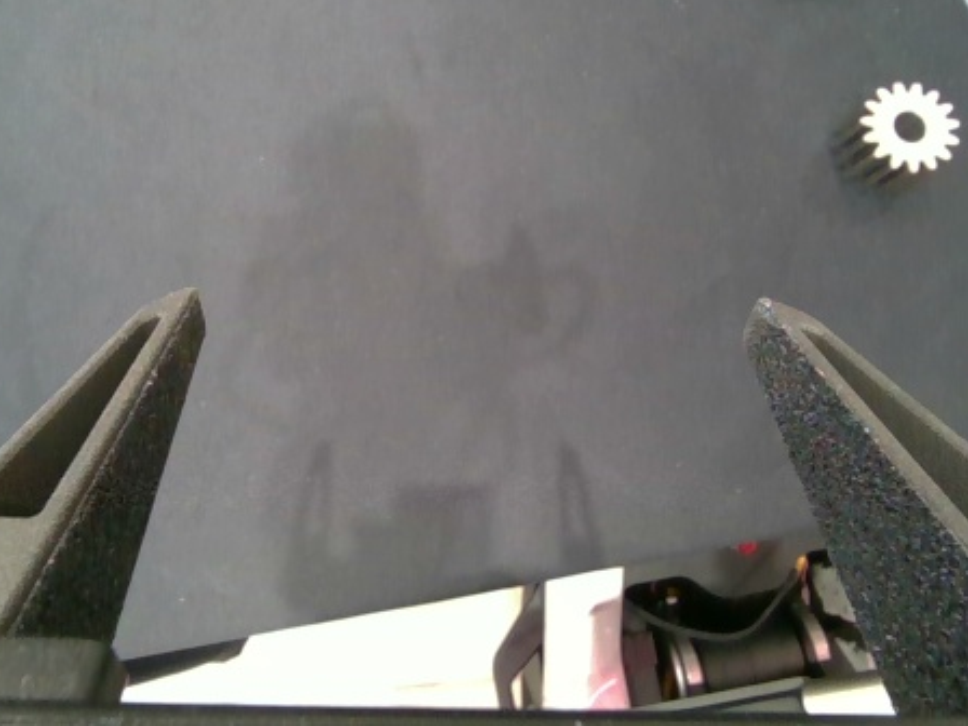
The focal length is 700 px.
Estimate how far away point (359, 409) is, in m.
0.313
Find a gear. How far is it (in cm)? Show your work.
Position in the image: (899, 141)
Edges: (881, 89), (909, 176)
Apparent span = √((909 − 881)² + (176 − 89)²) = 91 px
True span ≈ 4.1 cm
Depth = focal length × true span ÷ apparent span = 700 × 4.1 ÷ 91 = 31.5 cm
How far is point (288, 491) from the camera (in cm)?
30.8
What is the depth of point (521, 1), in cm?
34.4
